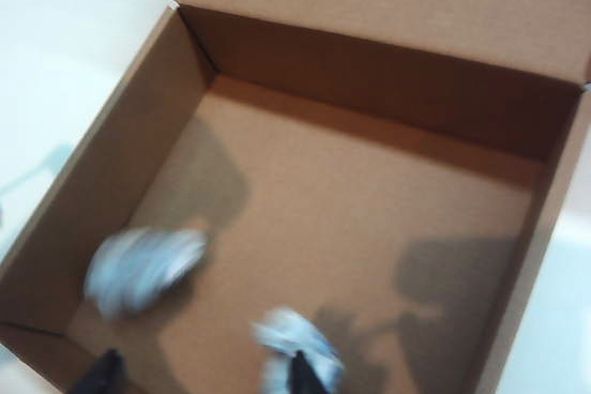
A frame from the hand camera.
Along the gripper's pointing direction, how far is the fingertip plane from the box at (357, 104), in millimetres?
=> 190 millimetres.
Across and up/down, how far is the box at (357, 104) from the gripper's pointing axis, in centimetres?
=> Right by 6.2 centimetres and down by 2.3 centimetres.
